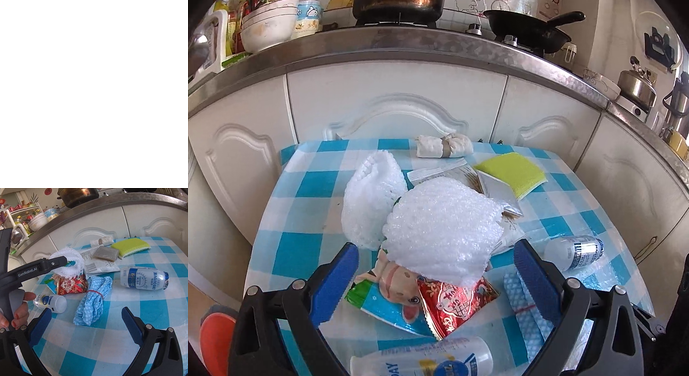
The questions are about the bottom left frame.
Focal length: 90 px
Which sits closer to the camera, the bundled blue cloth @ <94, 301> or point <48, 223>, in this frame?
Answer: The bundled blue cloth @ <94, 301>
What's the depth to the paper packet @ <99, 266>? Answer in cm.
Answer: Approximately 22.1 centimeters
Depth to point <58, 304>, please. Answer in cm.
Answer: Approximately 16.3 centimeters
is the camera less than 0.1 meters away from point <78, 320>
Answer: No
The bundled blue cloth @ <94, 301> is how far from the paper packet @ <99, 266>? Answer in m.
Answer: Approximately 0.109 meters
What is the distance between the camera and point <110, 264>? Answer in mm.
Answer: Approximately 224 millimeters
